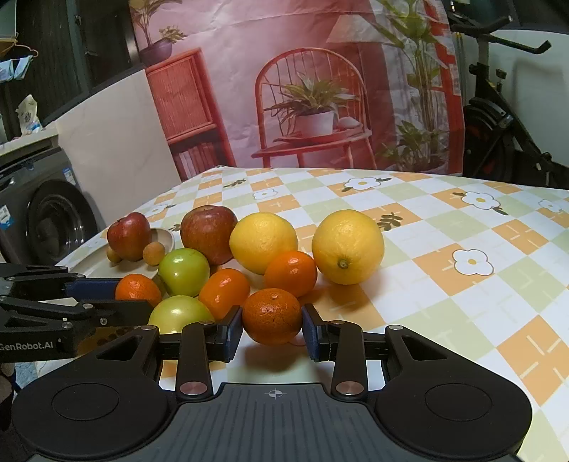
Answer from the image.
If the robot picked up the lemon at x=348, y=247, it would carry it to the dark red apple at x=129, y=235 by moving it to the left in the frame.
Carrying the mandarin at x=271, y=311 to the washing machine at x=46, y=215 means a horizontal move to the left in the frame.
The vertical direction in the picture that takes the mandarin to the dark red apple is up.
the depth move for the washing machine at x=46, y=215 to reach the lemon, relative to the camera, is closer
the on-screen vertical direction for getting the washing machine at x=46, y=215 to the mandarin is down
